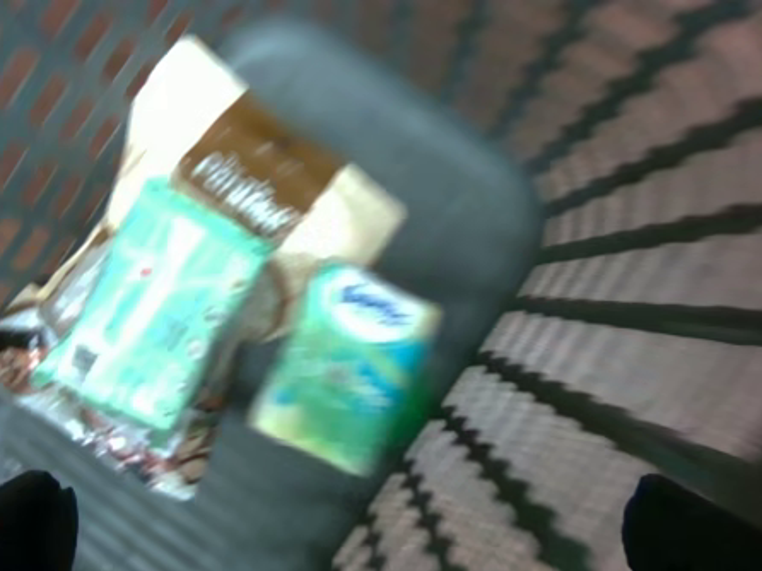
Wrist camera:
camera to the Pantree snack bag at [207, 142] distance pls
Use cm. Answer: 29.4
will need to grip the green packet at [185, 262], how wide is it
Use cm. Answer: 6.9
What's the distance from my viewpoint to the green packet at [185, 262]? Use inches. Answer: 11.2
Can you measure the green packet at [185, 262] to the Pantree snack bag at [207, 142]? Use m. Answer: 0.066
